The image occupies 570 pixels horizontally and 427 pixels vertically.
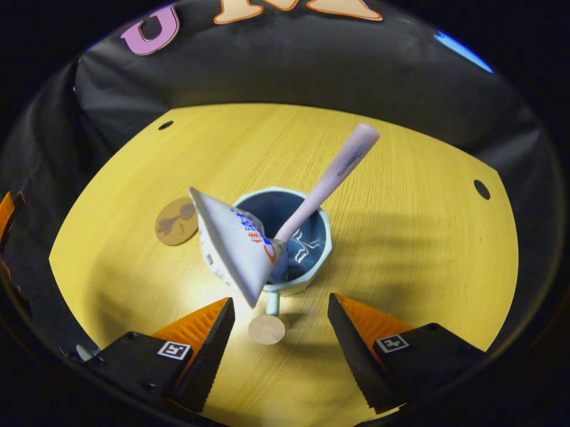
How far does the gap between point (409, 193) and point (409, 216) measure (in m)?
0.046

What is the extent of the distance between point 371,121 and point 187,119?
0.472 m

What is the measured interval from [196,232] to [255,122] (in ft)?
0.950

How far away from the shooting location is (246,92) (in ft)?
1.269

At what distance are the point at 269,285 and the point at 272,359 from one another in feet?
0.441

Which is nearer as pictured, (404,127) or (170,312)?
(170,312)

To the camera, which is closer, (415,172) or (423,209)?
(423,209)

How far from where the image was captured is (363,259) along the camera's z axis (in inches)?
7.57

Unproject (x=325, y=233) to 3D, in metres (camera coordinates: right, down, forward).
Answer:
(0.025, 0.014, 0.114)

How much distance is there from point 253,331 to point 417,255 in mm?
205

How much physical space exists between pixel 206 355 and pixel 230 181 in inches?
10.04

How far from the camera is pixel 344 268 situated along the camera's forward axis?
0.189 m

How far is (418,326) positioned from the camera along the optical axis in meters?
0.136

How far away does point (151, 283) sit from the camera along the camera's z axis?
192mm

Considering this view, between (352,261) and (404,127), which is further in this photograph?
(404,127)

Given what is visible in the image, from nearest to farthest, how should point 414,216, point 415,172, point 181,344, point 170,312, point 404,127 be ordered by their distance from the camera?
point 181,344, point 170,312, point 414,216, point 415,172, point 404,127

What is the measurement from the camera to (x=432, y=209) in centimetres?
21.3

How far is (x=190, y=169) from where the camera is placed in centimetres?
29.7

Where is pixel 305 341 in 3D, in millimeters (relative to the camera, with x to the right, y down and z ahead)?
(22, 146, 150)

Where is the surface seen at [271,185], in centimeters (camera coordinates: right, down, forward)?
(-1.9, -4.5, 26.4)

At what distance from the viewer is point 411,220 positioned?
0.687 feet

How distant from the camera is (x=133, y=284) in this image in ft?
0.620

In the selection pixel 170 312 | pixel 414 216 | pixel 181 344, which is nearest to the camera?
pixel 181 344
